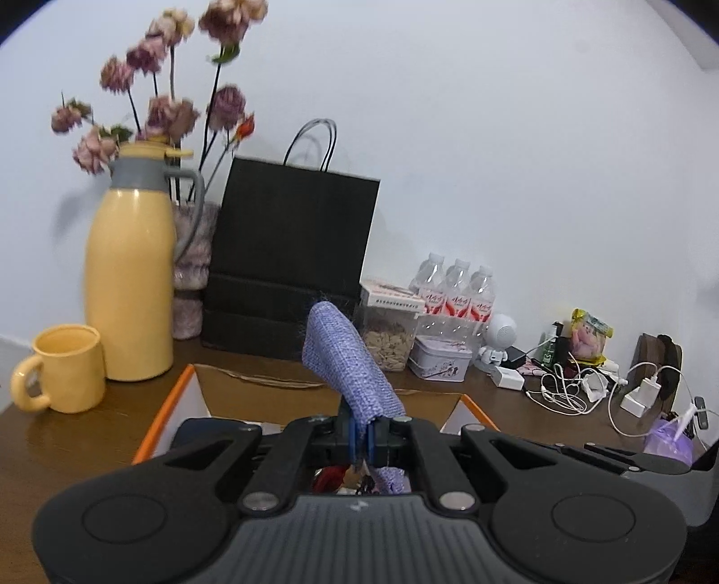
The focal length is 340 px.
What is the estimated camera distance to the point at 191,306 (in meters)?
0.523

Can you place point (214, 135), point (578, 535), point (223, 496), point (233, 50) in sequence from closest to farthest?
point (578, 535) → point (223, 496) → point (233, 50) → point (214, 135)

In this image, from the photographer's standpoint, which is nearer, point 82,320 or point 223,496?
point 223,496

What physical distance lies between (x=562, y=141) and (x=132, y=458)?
3.343 feet

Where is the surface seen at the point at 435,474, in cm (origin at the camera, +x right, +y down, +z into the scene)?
(1.7, 3.4, 6.9)

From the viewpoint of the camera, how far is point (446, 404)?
39.9cm

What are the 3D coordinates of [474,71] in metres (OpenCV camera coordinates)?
(0.255, -0.567, 0.556)

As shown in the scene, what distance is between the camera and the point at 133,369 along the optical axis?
363mm

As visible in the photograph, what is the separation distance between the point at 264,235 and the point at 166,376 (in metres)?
0.265

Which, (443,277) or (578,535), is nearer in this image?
(578,535)

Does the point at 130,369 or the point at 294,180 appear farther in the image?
the point at 294,180

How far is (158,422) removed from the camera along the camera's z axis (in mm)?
218

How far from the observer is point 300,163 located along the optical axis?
1.891 feet

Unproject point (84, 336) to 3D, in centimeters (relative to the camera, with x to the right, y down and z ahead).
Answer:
(-34.6, 1.6, 31.2)

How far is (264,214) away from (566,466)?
1.723ft

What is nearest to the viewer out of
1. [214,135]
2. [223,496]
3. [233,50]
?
[223,496]

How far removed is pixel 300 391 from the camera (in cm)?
35.7

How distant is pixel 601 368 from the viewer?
817mm

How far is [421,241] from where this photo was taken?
664 millimetres

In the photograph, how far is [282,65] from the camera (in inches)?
19.63

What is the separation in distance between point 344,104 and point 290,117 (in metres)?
0.108

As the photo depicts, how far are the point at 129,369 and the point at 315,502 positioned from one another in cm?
42.1

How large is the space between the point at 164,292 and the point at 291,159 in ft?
1.150
